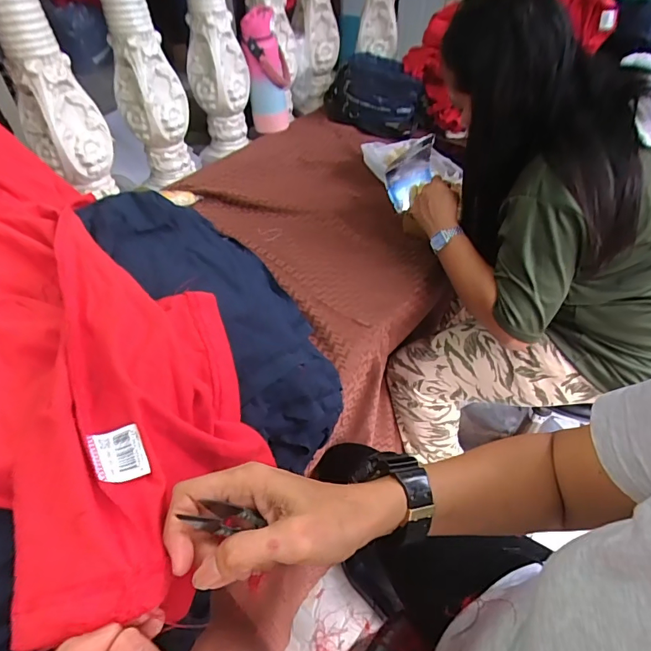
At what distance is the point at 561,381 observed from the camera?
0.769 meters

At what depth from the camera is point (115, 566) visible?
0.728ft

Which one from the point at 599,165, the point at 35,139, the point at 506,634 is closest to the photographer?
the point at 506,634

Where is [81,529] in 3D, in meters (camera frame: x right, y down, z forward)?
(-0.130, 0.109, 0.228)

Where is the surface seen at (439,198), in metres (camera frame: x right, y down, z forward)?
(0.203, -0.224, 0.776)

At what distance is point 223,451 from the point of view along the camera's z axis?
0.314 m

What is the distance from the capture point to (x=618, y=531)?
0.266 meters

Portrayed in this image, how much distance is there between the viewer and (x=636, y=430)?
282 millimetres

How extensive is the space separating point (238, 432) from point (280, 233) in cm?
62.5

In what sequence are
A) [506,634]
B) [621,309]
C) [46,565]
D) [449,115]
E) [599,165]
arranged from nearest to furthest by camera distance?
[46,565] < [506,634] < [599,165] < [621,309] < [449,115]

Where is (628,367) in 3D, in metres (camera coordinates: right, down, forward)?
(0.518, 0.073, 0.732)

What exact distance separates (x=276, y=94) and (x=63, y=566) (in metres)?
1.193

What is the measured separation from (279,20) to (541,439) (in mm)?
1208

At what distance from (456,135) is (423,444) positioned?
2.718 ft

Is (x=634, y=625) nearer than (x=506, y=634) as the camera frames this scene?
Yes

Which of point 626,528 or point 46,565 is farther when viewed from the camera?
point 626,528

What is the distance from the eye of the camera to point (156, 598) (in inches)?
9.08

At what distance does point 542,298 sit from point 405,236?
1.113 feet

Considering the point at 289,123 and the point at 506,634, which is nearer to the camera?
the point at 506,634

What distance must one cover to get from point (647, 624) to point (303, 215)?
2.769ft

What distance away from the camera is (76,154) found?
81.1cm

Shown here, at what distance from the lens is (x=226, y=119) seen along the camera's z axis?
109.5 centimetres

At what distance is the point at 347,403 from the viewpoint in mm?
736
